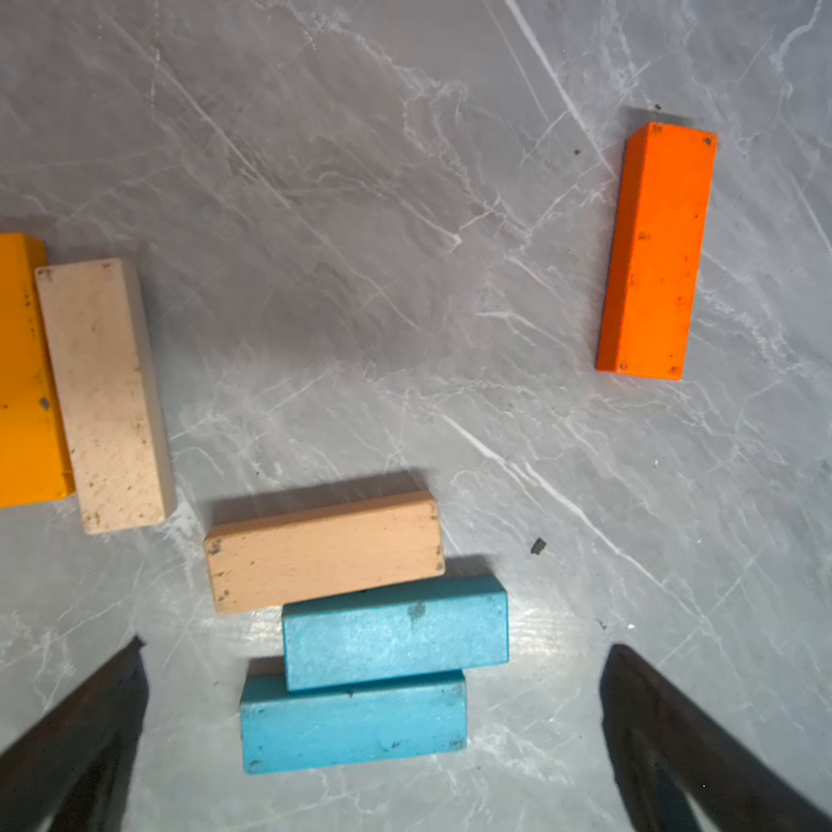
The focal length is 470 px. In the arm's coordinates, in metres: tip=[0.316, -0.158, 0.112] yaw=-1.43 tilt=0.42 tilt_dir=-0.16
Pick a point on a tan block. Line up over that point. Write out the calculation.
Tan block: pixel (324, 552)
Going straight down, the gripper lands at: (350, 534)
Offset right in the picture ≈ -0.010 m
Offset up in the picture ≈ -0.006 m
Picture right, in the arm's axes = (cos(yaw), sin(yaw)) = (cos(-1.43), sin(-1.43)) = (0.140, -0.990)
Picture up, in the arm's axes = (-sin(yaw), cos(yaw)) = (0.990, 0.140)
Move = offset right × picture right + offset up × picture up = -0.010 × (0.140, -0.990) + (-0.006) × (0.990, 0.140) = (-0.007, 0.009) m
Goal = tip + move = (0.316, -0.158) + (-0.007, 0.009) = (0.309, -0.149) m
Length of the move = √((-0.007)² + 0.009²) = 0.011 m
Lined up before the move (within 0.02 m)? 0.011 < 0.02, so yes
